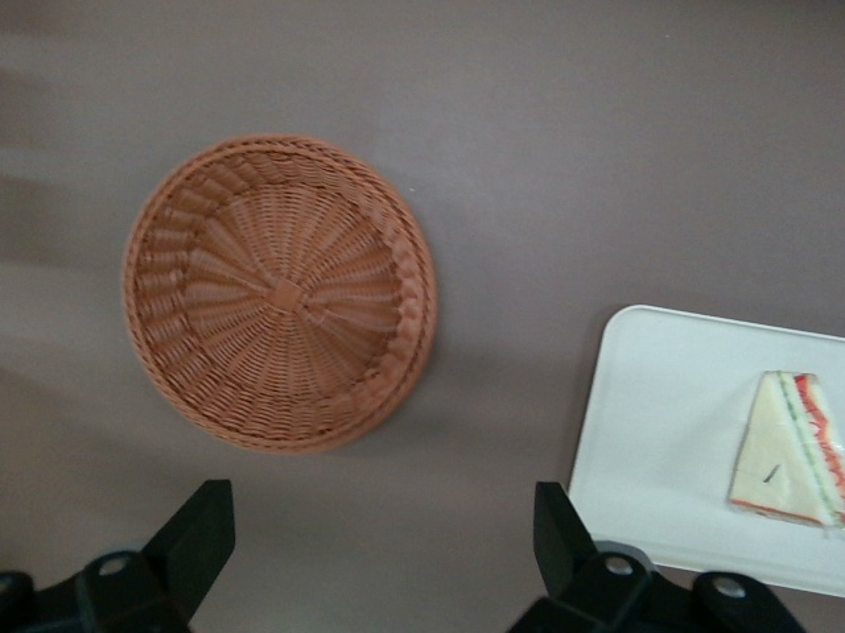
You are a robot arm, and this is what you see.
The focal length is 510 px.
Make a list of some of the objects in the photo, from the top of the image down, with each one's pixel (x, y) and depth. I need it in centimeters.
1. brown wicker basket: [280, 293]; 50.6 cm
2. white tray: [672, 392]; 51.1 cm

